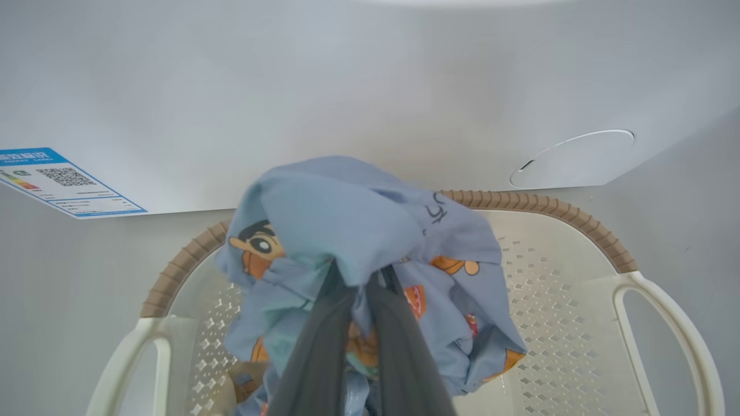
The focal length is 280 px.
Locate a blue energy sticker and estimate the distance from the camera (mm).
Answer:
(64,182), 192 mm

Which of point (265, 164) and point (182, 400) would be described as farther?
point (265, 164)

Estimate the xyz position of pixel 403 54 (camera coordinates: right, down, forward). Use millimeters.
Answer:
(18, -74, 143)

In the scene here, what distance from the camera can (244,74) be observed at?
13.8 cm

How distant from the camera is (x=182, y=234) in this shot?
28.1 cm

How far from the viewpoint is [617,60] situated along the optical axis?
0.167 m

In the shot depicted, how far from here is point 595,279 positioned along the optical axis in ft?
0.579

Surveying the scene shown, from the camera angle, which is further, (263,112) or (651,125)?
(651,125)

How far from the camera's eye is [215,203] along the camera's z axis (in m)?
0.263

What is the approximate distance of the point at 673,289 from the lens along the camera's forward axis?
1.028ft

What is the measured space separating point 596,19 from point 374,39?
0.115 metres

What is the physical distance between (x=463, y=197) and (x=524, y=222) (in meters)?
0.051

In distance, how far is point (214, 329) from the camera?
18.3 centimetres

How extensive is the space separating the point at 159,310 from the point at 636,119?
0.375 metres

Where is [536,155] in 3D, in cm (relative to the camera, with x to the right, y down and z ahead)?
(16.5, -4.4, 27.6)

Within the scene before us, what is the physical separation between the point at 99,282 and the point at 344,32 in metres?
0.313

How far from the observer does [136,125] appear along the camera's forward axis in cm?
15.6

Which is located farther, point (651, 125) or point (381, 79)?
point (651, 125)
